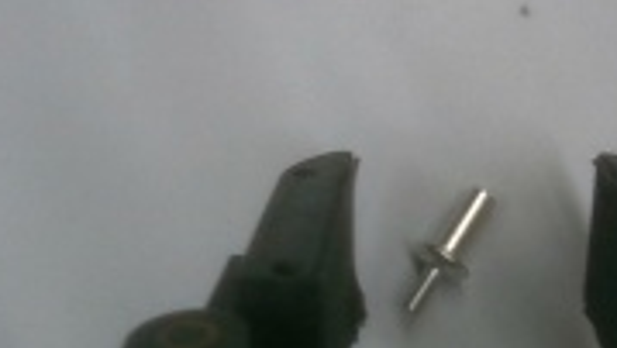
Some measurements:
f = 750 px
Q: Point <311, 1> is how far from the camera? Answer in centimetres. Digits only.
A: 12.3
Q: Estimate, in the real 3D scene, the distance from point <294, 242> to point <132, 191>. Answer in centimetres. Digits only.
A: 5.5
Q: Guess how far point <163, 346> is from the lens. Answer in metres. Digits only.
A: 0.067
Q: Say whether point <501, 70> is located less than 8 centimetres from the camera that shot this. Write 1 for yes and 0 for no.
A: 0
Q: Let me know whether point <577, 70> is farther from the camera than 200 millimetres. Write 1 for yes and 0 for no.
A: 0
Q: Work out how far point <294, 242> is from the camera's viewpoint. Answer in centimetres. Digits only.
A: 7.6
